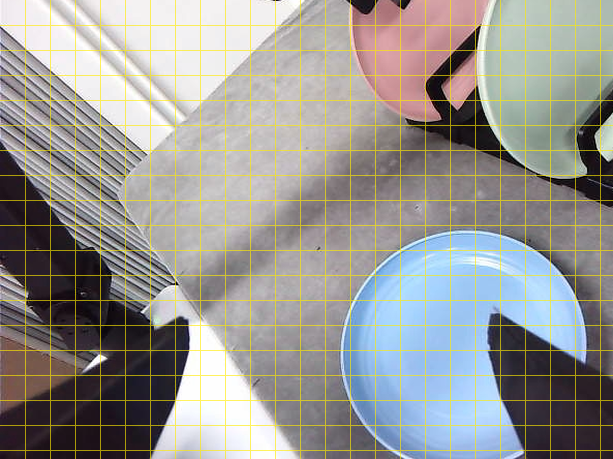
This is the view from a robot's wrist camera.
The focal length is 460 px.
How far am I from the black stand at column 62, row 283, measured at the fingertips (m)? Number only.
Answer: 0.443
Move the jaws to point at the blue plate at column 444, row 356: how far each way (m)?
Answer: right: 0.088, then down: 0.178
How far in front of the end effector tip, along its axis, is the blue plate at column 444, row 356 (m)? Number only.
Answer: 0.220
